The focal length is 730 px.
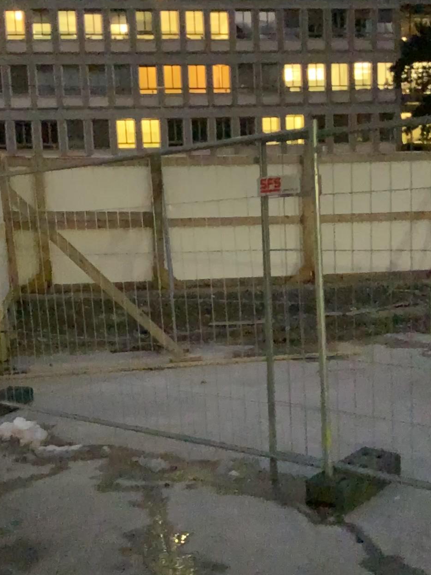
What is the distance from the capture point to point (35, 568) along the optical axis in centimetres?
325

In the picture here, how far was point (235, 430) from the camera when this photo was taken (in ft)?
14.4

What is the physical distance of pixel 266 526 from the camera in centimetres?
363

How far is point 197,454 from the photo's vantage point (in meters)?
4.64

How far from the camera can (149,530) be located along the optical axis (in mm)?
3647

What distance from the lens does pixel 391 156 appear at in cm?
358

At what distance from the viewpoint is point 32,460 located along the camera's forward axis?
4831mm

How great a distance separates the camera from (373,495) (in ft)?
13.0

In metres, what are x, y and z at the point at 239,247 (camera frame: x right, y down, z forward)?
(0.14, -0.23, 4.19)

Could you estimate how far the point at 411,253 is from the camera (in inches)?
141
